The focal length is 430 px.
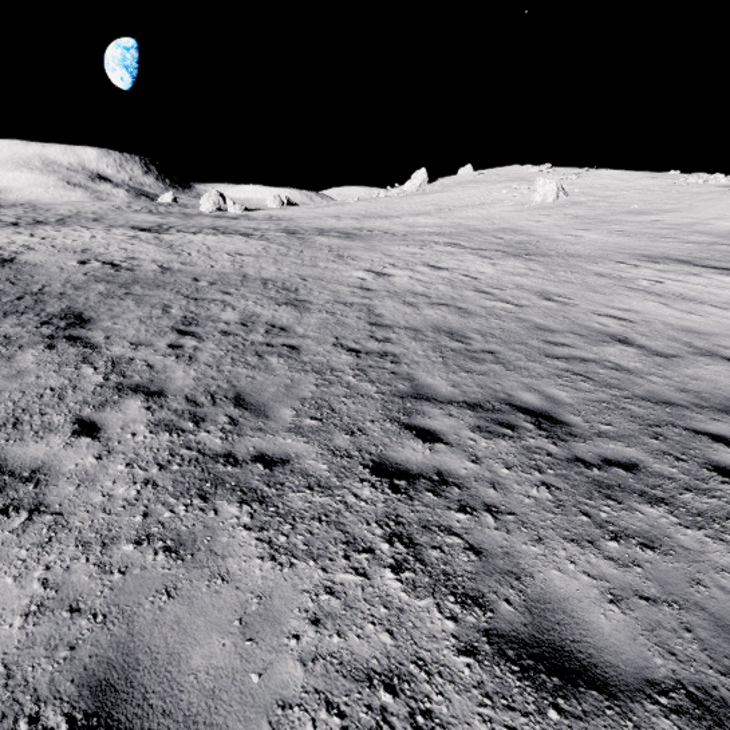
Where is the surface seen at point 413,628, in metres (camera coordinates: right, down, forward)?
(0.32, 1.79, 2.94)

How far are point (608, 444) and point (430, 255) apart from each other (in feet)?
57.3

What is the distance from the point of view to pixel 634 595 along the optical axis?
133 inches

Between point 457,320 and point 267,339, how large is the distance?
5084mm

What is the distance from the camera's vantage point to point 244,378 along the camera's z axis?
6807 mm

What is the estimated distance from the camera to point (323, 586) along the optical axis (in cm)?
320

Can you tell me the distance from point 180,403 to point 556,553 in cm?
478

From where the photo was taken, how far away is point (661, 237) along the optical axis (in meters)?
27.0

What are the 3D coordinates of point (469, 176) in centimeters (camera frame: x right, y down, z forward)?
(1504, -2743, 6225)

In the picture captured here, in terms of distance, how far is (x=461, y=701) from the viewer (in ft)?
8.31

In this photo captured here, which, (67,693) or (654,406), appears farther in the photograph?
(654,406)

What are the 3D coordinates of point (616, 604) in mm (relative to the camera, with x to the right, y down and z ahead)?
(1876, 1788, 3279)

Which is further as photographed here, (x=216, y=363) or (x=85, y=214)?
(x=85, y=214)

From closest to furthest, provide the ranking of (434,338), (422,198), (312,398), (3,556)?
(3,556) → (312,398) → (434,338) → (422,198)

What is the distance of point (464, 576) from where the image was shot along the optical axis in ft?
11.2

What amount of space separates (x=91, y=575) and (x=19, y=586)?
452 millimetres

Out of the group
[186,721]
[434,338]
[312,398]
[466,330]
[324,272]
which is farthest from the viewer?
[324,272]

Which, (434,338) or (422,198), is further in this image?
(422,198)

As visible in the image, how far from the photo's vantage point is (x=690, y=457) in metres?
5.49

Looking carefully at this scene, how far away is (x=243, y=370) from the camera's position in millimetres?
7126

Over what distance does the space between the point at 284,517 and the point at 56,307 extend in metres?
9.46

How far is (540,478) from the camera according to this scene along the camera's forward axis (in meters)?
4.79

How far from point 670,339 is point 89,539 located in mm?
12328
